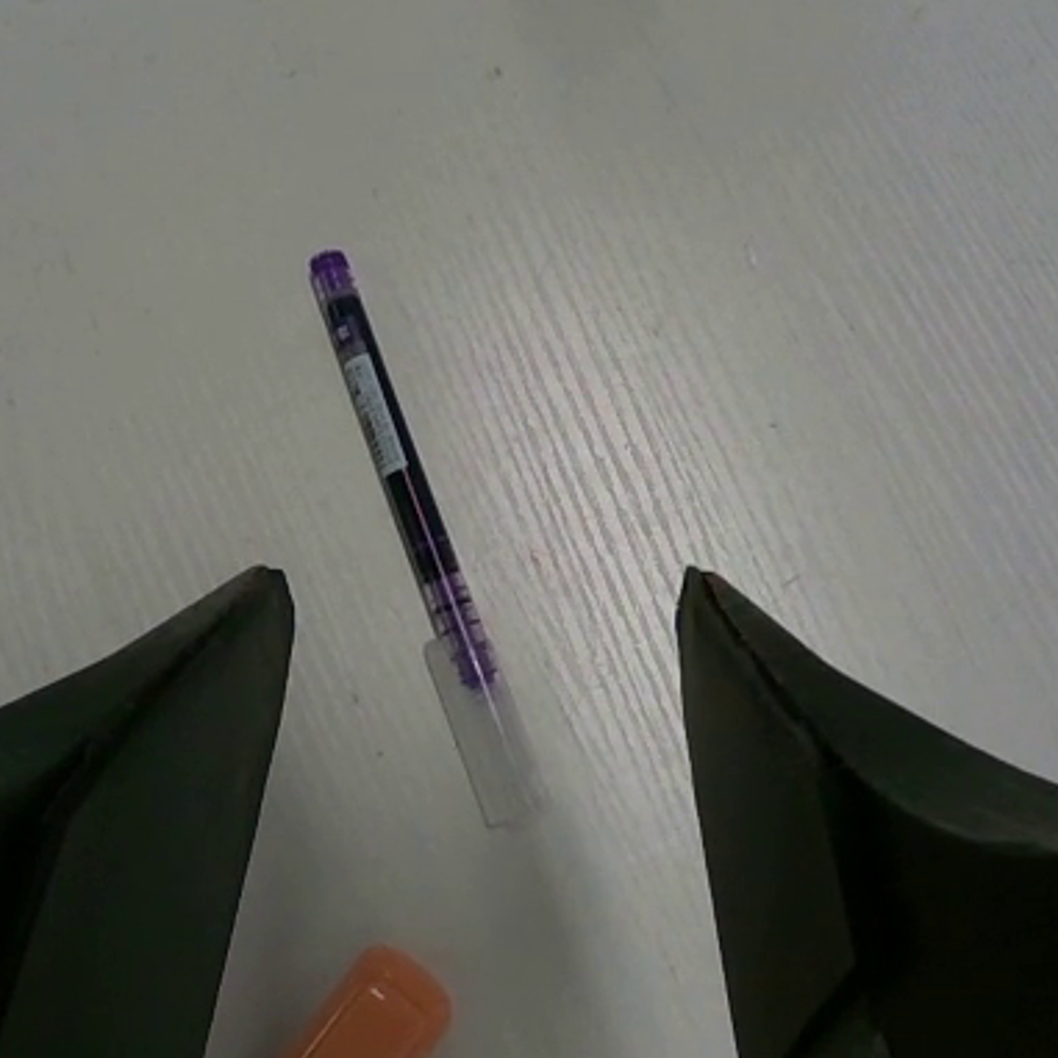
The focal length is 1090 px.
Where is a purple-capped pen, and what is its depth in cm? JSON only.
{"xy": [462, 662], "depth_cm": 24.9}
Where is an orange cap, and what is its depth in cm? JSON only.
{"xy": [376, 1028], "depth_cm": 22.4}
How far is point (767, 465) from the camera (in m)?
0.266
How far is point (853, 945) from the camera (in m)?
0.075
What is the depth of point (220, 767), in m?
0.119
